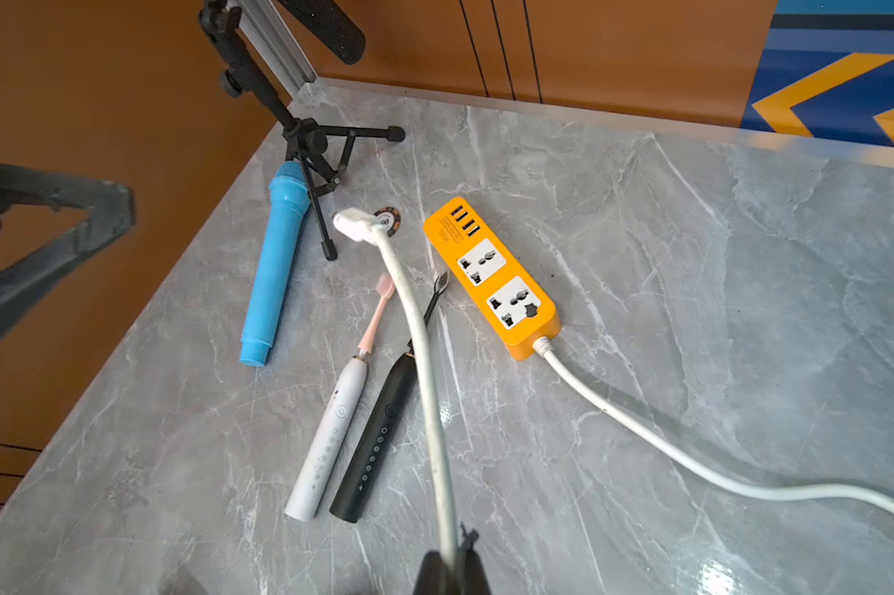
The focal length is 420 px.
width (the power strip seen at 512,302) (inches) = 1.9
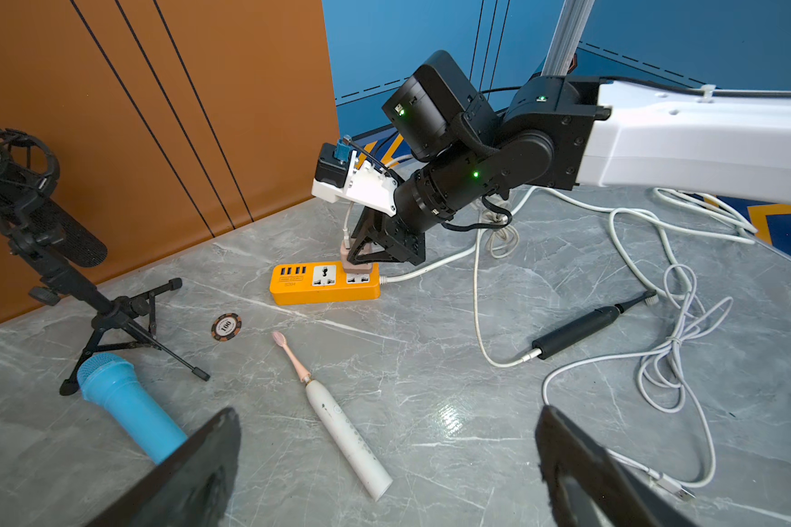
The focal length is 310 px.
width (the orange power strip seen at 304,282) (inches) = 2.2
